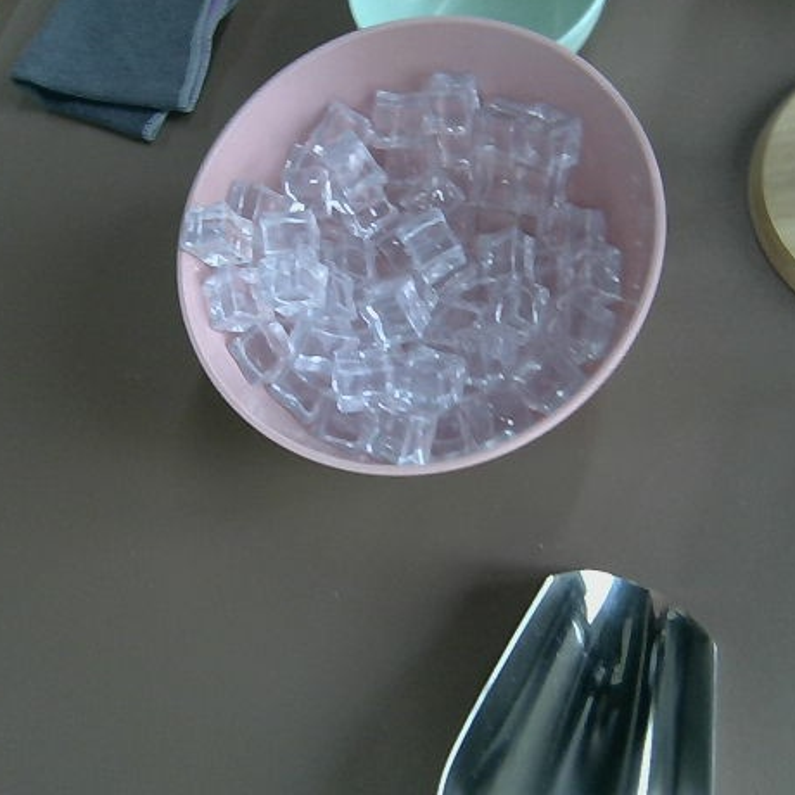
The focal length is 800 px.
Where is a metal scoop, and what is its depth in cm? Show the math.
Location: (595, 700)
Edge pixels: (488, 682), (714, 682)
Size in the image = 714 − 488 = 226 px
Actual size ≈ 8.8 cm
Distance from the camera = focal length × actual size ÷ size in the image = 800 × 8.8 ÷ 226 = 31.2 cm
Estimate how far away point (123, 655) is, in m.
0.403
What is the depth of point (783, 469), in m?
0.350
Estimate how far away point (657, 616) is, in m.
0.335
